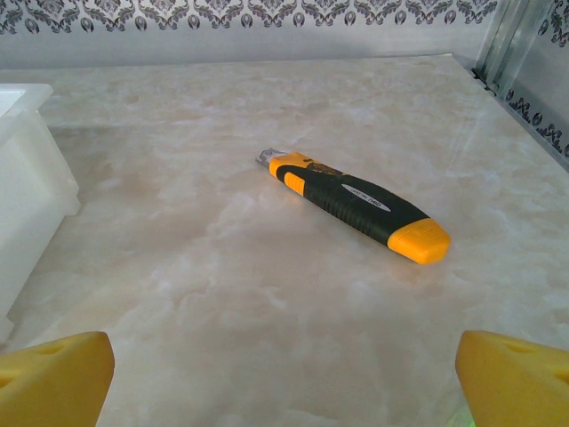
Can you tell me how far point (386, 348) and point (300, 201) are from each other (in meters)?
0.115

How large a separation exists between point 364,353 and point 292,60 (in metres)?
0.369

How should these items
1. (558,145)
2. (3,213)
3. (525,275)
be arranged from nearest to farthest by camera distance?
(3,213) → (525,275) → (558,145)

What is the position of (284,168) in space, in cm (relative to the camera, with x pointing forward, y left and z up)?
(25.3, 0.0, 3.5)

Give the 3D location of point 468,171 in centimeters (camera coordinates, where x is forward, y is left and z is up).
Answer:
(27.6, -14.6, 3.6)

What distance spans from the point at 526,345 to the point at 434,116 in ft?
0.972

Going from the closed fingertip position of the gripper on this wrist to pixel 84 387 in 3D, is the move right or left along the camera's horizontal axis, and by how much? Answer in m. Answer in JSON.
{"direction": "left", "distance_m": 0.048}

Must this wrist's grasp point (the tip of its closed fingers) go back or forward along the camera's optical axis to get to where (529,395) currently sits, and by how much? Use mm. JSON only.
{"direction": "back", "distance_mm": 25}

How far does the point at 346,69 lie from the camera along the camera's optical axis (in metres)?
0.402

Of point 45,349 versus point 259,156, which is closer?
point 45,349

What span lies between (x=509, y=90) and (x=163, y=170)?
0.426 meters

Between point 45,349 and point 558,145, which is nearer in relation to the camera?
point 45,349

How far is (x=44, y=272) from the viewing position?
0.685ft

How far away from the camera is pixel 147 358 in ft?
0.570

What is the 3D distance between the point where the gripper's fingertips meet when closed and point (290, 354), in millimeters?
89

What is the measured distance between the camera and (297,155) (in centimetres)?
26.4

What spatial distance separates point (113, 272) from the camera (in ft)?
0.685

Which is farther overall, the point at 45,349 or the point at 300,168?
the point at 300,168

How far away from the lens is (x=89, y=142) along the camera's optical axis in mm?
303

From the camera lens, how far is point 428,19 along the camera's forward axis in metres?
0.409

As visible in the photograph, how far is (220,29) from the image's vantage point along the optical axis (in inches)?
15.79

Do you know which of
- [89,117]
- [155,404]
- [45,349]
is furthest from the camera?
[89,117]

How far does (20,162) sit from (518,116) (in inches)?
19.54

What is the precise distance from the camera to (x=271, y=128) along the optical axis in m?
0.317

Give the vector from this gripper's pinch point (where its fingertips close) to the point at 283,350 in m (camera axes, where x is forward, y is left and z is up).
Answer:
(0.083, 0.001, -0.032)

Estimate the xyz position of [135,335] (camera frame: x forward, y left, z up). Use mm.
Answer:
(182, 78, -62)

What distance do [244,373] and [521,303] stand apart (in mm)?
157
